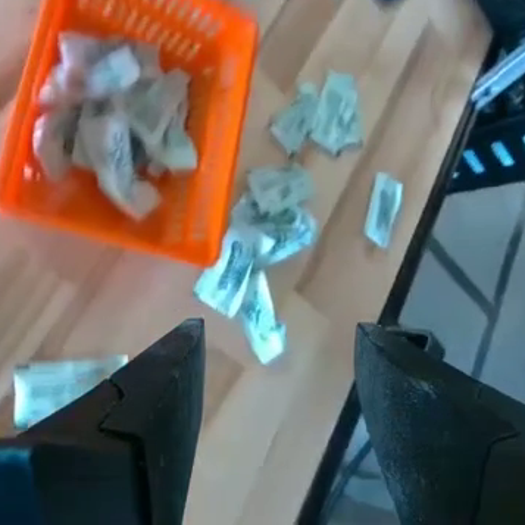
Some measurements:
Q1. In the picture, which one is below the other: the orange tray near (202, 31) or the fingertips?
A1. the fingertips

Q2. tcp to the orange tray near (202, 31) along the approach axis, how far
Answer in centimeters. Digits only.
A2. 22.3

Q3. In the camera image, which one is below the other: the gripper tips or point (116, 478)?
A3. point (116, 478)

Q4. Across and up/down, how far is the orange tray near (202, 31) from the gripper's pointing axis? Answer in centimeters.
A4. 3.6 left, 9.0 up

